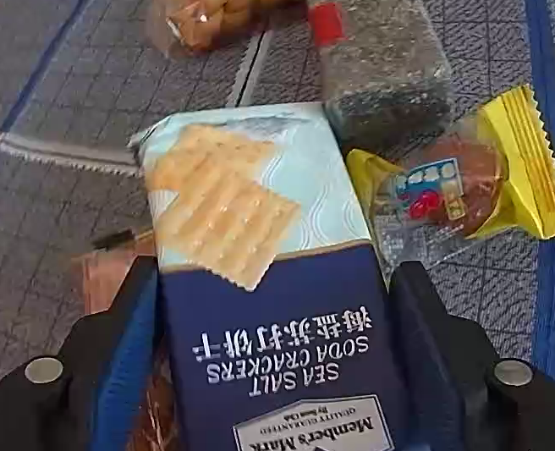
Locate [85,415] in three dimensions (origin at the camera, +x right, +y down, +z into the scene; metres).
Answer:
(-0.030, 0.031, 0.075)

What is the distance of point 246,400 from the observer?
10.1cm

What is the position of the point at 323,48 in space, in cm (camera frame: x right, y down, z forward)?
(1.4, -5.1, 14.5)

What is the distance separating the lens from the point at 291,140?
134 millimetres

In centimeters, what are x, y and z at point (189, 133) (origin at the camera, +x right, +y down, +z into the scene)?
(-2.3, -2.4, 13.5)

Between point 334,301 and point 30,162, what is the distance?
137 mm

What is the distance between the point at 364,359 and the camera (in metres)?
0.106

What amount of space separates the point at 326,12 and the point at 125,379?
12.1cm

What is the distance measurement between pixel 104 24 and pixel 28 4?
72 millimetres

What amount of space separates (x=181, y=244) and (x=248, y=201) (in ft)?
0.064

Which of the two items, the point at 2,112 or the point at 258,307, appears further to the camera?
the point at 2,112

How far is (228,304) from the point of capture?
0.366ft

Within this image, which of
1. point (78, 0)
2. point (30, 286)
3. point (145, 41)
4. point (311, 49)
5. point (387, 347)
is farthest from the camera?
point (78, 0)

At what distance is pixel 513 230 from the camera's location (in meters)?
0.134

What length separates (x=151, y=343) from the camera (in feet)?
0.349

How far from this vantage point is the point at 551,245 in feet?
0.423

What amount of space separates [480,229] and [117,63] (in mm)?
157

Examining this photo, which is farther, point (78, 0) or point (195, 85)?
point (78, 0)

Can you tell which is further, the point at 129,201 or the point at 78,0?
the point at 78,0

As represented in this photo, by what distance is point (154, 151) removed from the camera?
0.132m

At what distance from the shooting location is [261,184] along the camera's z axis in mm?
128

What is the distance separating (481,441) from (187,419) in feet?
0.183

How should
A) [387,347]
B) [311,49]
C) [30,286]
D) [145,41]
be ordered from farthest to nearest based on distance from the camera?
[145,41], [311,49], [30,286], [387,347]
